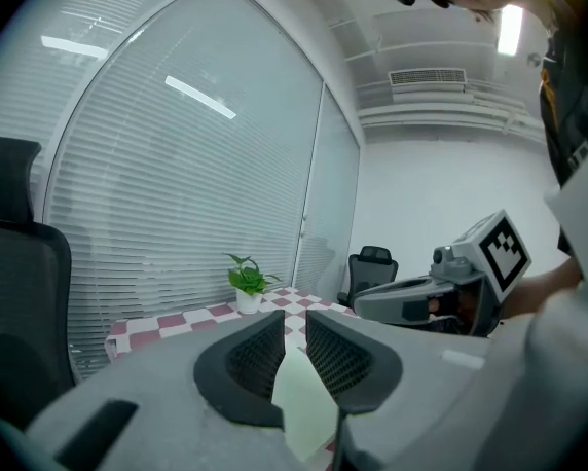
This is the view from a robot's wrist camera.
**Question:** Say which is nearer to the lens: the point at (380, 244) or the point at (251, 273).
**Answer:** The point at (251, 273).

**Question:** Tell me the distance from the viewpoint to the point at (389, 308). [inches] No need to be exact.
**Answer:** 5 inches.

**Question:** The point at (302, 240) — depth in inches? No need to be exact.
**Answer:** 39 inches.

**Question:** Compute the depth of the point at (325, 276) in camera coordinates. [inches] No need to be exact.
**Answer:** 54 inches.

**Question:** How far from the camera would you say the point at (382, 240) is in inches? No need to be exact.
**Answer:** 67 inches.

**Question:** Need depth of the point at (430, 304) from the camera. [inches] No need to be exact.
**Answer:** 4 inches.

